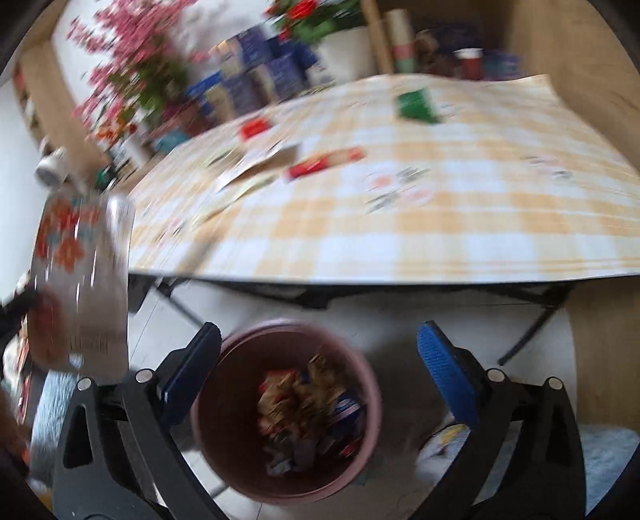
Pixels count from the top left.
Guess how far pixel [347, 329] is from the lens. 655 mm.
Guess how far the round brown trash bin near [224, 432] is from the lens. 286 mm.
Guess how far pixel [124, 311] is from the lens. 153 mm.
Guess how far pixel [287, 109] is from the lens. 519 mm.
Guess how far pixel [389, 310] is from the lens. 654 mm.
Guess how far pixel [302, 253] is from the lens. 189 mm.
